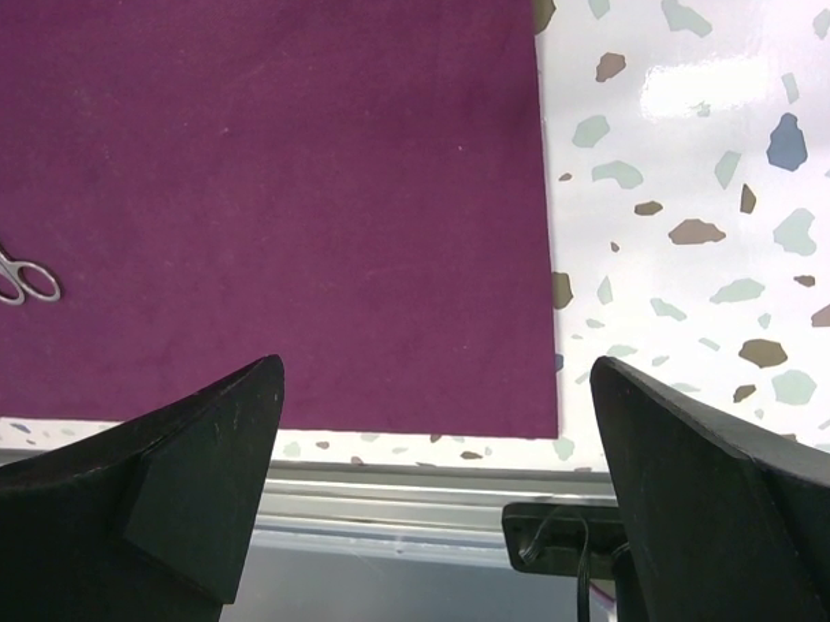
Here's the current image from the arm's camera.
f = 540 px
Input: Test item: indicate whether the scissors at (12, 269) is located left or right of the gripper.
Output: left
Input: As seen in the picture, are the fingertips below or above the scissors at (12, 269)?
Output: below
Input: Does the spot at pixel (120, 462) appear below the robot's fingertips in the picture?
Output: yes
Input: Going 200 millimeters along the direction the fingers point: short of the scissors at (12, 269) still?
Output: no
